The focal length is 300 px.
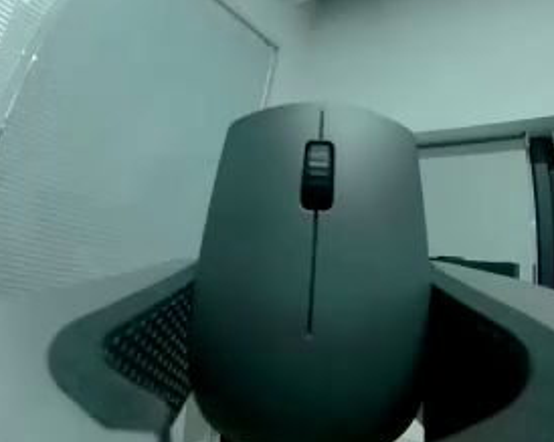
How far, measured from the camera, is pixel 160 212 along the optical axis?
1335 millimetres

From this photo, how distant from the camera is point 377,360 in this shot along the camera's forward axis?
9.0 cm

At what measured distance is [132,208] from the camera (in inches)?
48.78

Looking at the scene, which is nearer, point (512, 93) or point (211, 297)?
point (211, 297)

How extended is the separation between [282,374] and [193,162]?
4.643 ft

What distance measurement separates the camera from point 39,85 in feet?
2.917

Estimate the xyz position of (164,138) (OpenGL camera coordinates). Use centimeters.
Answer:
(-50.0, 34.1, -129.0)

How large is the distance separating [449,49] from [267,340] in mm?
1676

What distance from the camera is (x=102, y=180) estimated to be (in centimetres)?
113.3

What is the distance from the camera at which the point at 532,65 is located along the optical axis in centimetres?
95.4

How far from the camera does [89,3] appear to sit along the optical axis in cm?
91.8

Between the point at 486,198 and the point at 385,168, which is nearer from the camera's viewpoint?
the point at 385,168

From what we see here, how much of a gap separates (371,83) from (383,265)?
1687 millimetres

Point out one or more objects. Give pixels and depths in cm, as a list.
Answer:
- grey mouse [312,279]: 9.2 cm

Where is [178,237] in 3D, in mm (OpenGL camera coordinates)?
(-440, -83, -1413)

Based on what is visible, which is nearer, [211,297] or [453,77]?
[211,297]

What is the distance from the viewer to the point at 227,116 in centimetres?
151.3

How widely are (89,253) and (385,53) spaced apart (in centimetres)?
174.0
